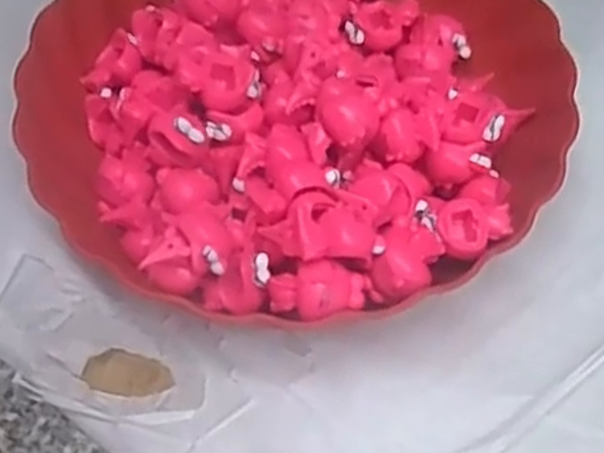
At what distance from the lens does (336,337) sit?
0.364 metres

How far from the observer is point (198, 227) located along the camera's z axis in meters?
0.345

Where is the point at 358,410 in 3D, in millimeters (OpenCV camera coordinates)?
(24, 76, 344)

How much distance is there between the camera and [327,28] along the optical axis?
416 mm

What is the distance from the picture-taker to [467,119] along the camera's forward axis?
0.380 metres

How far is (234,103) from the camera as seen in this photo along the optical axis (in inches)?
14.72

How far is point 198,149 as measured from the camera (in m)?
0.364

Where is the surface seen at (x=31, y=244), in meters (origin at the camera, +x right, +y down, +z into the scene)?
(-0.120, 0.009, 0.386)

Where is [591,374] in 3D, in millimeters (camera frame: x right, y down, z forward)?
(123, 63, 349)

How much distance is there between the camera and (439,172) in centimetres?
37.1

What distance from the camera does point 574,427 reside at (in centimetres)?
33.9

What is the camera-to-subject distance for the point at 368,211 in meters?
0.336
